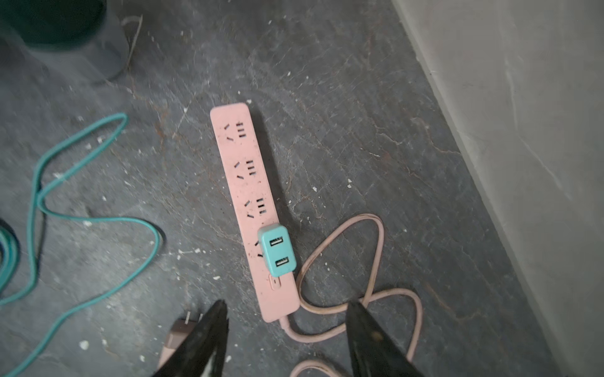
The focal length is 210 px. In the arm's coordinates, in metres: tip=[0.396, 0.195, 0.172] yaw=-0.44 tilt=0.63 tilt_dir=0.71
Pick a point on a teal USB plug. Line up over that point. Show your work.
Teal USB plug: pixel (273, 236)
Where the gripper would land: (255, 252)
Error right in the picture ≈ 0.010 m
Error up in the picture ≈ 0.020 m
Picture right, in the arm's axes = (cos(yaw), sin(yaw)) = (cos(-0.44), sin(-0.44)) = (0.905, -0.426)
Picture up, in the arm's axes = (-sin(yaw), cos(yaw)) = (0.426, 0.905)
Move = error right · picture right + error up · picture up = 0.010 · (0.905, -0.426) + 0.020 · (0.426, 0.905) = (0.018, 0.014) m
Goal = tip + move = (0.396, 0.195) + (0.018, 0.014) = (0.414, 0.209) m
Distance to move = √(0.018² + 0.014²) = 0.023 m
Lined up before the move (within 0.02 m)? 0.023 ≥ 0.02, so no
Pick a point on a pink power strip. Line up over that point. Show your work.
Pink power strip: pixel (231, 119)
Where the gripper would land: (255, 252)
Error right in the picture ≈ -0.030 m
Error up in the picture ≈ 0.136 m
Picture right, in the arm's axes = (cos(yaw), sin(yaw)) = (cos(-0.44), sin(-0.44)) = (0.905, -0.426)
Picture up, in the arm's axes = (-sin(yaw), cos(yaw)) = (0.426, 0.905)
Move = error right · picture right + error up · picture up = -0.030 · (0.905, -0.426) + 0.136 · (0.426, 0.905) = (0.031, 0.136) m
Goal = tip + move = (0.396, 0.195) + (0.031, 0.136) = (0.427, 0.331) m
Distance to move = √(0.031² + 0.136²) = 0.139 m
Lined up before the move (within 0.02 m)? 0.139 ≥ 0.02, so no
